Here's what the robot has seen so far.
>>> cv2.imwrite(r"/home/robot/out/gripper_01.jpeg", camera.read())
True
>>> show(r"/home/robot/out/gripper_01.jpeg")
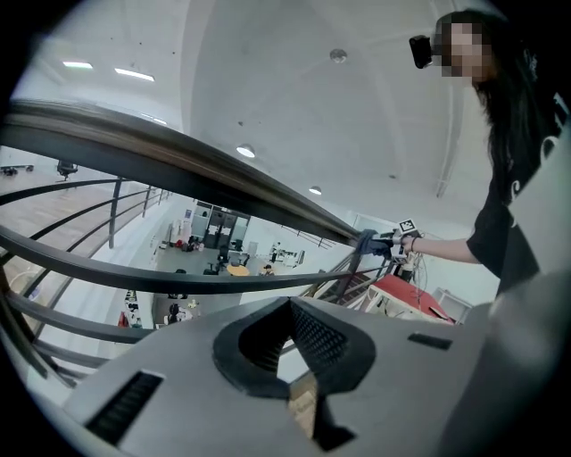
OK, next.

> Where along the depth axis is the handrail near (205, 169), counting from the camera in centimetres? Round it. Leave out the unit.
18
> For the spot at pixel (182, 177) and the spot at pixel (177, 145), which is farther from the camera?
spot at pixel (182, 177)
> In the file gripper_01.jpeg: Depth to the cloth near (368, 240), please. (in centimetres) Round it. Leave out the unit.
57
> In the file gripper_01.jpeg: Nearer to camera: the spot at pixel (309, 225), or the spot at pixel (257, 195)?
spot at pixel (257, 195)
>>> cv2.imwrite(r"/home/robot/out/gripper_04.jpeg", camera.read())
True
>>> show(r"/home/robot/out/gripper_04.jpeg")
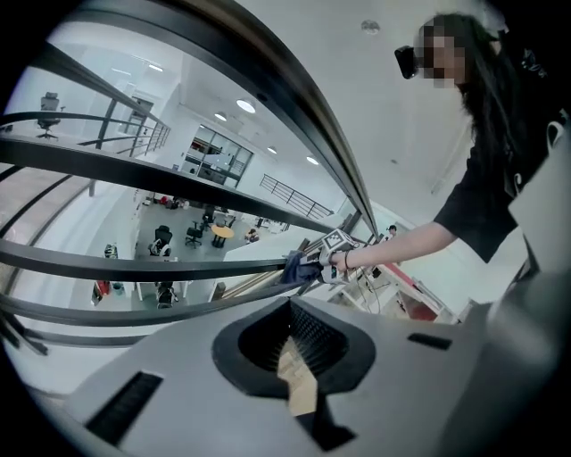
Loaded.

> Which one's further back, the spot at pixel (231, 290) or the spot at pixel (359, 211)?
spot at pixel (231, 290)
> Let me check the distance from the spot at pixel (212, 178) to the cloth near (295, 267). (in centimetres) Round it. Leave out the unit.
865
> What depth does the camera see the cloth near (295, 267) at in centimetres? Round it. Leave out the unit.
51
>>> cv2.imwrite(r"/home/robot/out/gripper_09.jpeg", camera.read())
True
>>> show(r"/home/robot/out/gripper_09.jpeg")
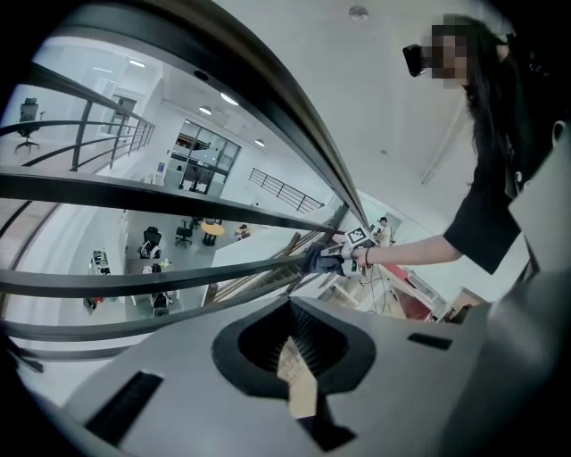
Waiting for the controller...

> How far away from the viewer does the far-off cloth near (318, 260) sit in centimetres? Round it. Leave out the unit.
53
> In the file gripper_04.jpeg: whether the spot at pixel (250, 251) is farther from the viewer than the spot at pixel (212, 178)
nope
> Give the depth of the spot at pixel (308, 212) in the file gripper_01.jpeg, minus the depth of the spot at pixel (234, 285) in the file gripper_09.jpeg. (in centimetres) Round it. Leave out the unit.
-261
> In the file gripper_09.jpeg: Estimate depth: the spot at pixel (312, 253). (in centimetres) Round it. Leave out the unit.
53
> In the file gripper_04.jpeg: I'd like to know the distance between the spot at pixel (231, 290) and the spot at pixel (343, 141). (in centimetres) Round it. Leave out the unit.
336
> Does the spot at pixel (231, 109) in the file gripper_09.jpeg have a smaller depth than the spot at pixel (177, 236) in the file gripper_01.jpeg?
yep
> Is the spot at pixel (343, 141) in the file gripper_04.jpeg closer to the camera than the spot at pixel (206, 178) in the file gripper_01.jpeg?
nope
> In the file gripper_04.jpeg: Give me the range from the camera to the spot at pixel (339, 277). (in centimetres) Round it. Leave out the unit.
39
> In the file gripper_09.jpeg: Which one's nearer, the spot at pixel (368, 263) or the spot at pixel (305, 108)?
spot at pixel (305, 108)
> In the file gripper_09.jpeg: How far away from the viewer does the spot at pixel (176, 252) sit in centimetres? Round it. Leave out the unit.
394
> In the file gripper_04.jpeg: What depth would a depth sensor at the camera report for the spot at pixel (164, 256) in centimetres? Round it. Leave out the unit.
292
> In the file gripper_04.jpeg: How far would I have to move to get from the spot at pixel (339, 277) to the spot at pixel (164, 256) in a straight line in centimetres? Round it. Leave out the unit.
443
